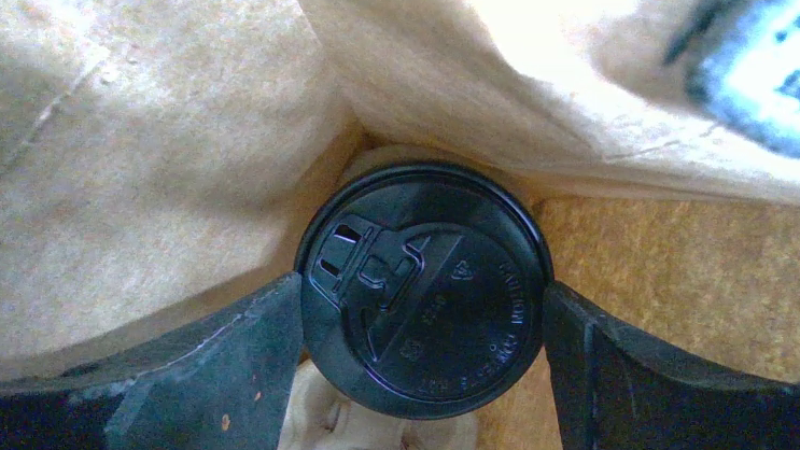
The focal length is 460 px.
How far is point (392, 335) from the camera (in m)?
0.14
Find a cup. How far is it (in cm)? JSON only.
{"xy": [420, 253], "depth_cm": 13.9}
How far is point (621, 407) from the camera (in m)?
0.08
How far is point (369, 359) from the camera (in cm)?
14.5
